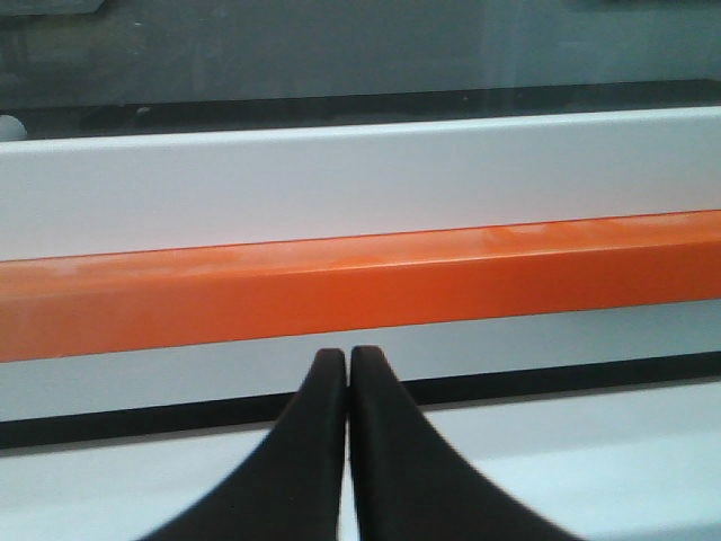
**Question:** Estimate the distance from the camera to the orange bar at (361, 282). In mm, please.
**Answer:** 170

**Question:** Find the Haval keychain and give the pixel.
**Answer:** Haval keychain not visible

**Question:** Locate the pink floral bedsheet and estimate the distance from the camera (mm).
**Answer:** not in view

